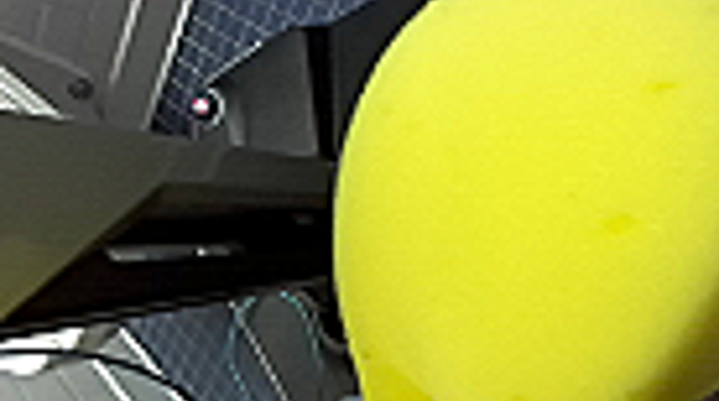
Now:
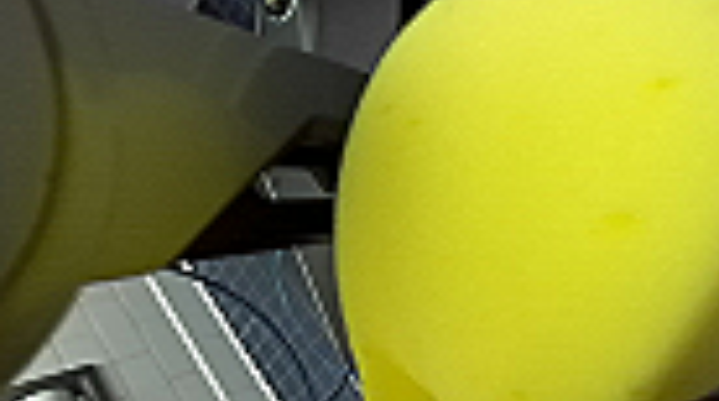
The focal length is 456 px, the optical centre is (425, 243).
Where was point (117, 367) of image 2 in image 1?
out of view
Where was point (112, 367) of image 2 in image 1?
out of view
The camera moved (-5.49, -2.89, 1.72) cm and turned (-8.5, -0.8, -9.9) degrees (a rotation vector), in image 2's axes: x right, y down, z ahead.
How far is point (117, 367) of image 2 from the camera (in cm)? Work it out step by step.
In image 1: out of view, so can't triangulate
Depth ≈ 100.5 cm
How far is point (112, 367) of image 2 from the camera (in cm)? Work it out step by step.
In image 1: out of view, so can't triangulate
Depth ≈ 100.1 cm
